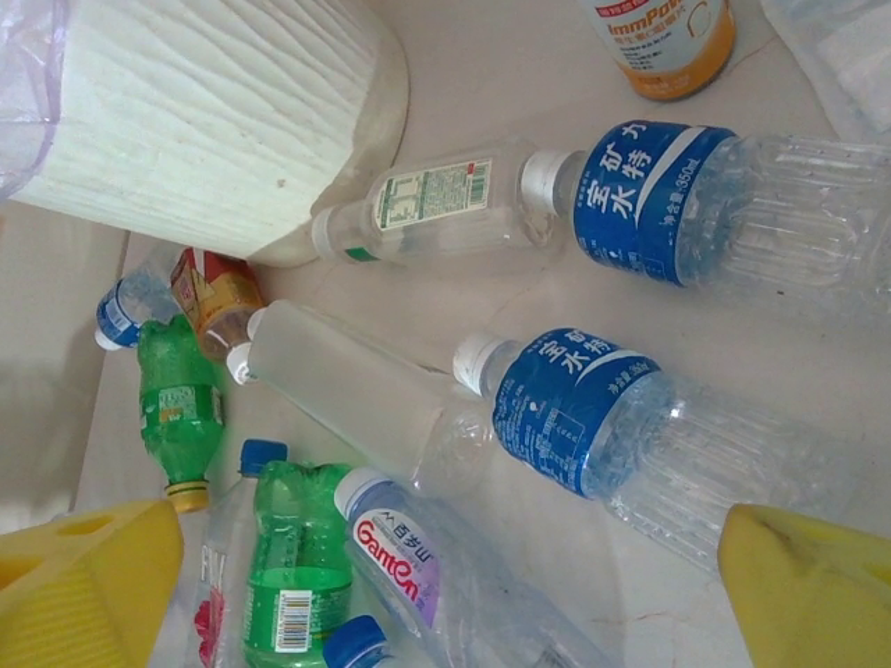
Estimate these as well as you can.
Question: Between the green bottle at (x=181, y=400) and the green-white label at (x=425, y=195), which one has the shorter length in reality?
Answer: green-white label

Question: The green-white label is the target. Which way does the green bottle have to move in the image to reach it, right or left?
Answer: right

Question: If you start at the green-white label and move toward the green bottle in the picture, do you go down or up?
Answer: down

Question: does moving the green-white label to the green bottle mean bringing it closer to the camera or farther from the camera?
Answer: farther

